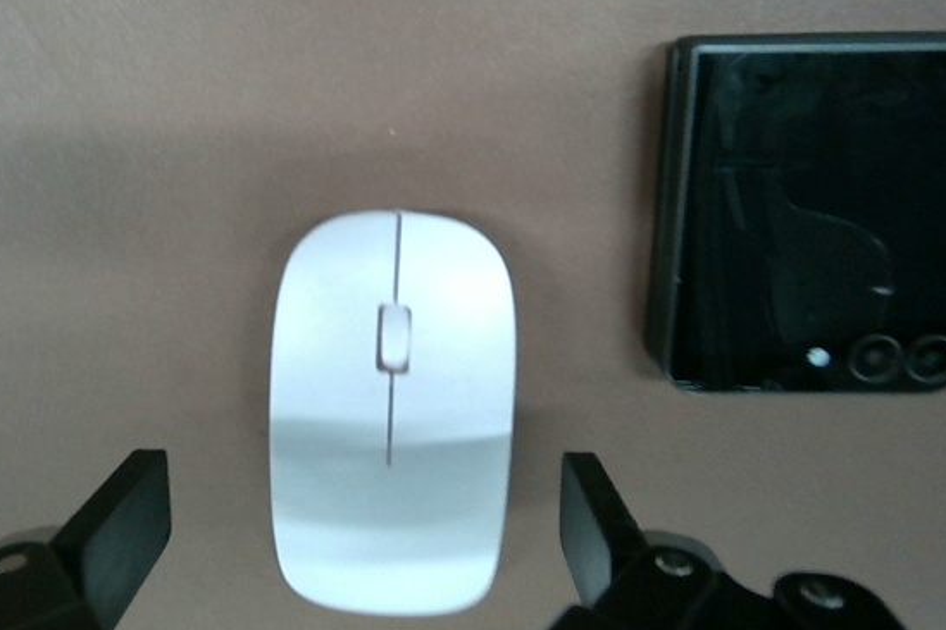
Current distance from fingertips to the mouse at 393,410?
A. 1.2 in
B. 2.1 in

A.

